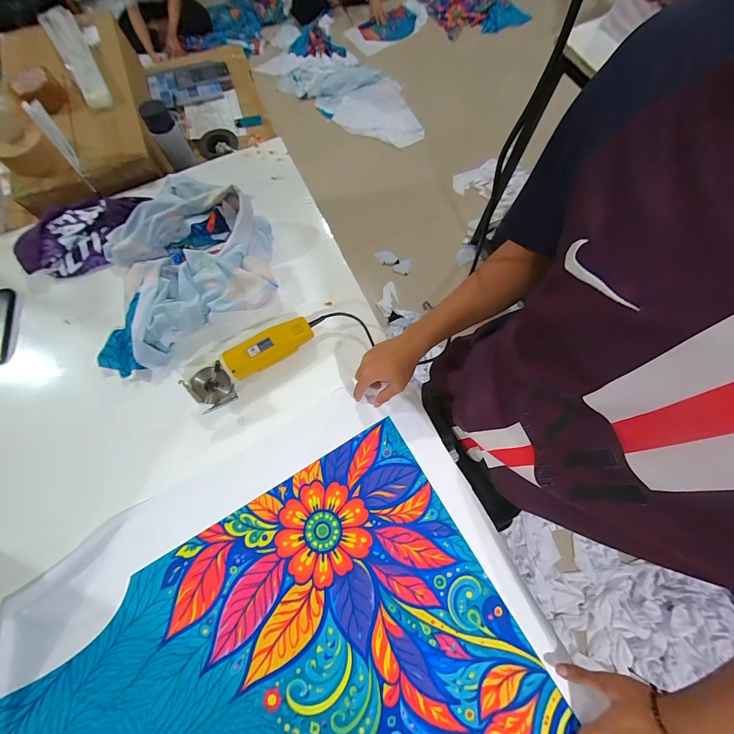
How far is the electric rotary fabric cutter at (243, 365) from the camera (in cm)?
59.5
